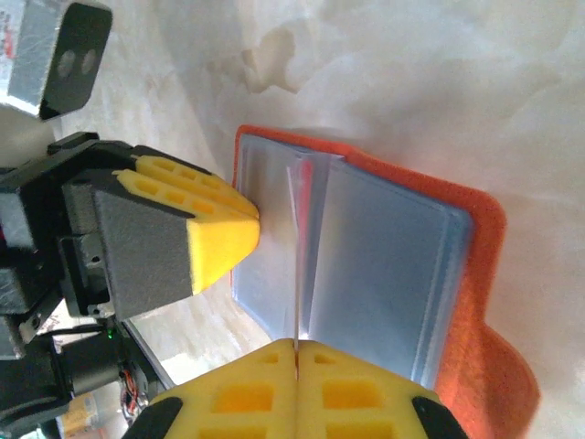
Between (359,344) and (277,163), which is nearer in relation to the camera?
(359,344)

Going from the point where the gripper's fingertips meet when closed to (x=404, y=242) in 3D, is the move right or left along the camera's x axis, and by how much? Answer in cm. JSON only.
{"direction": "right", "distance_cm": 3.5}

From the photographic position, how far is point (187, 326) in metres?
0.29

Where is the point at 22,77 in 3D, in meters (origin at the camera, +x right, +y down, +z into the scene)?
(-0.089, -0.048, 0.117)

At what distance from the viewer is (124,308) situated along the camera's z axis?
149mm

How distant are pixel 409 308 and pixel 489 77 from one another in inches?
2.83

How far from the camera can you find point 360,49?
126mm

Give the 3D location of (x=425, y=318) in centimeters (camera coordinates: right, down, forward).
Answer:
(4.2, 3.0, 11.3)

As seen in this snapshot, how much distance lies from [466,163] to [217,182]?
0.386 ft

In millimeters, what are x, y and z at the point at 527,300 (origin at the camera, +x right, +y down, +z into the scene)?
(65, 21, 98)

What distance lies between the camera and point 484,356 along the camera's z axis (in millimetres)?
107

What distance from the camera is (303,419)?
0.190 ft

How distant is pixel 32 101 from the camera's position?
120 mm

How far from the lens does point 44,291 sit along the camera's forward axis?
0.13 metres

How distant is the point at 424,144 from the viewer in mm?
114

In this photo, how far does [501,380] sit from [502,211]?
50 millimetres

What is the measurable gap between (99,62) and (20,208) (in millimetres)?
74

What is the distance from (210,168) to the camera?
8.64 inches

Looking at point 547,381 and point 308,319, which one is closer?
point 547,381

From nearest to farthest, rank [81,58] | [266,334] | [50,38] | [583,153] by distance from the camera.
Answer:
[583,153], [50,38], [81,58], [266,334]

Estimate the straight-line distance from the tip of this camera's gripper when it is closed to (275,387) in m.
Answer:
0.03

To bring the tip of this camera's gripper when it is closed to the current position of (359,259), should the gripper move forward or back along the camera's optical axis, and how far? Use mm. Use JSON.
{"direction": "forward", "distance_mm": 38}

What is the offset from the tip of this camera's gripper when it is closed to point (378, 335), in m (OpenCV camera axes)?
(0.030, 0.005, 0.035)

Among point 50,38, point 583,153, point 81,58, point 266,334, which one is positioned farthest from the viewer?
point 266,334

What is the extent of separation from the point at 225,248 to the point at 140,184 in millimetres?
44

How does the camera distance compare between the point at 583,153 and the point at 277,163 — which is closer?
the point at 583,153

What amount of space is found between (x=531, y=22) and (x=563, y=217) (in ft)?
0.16
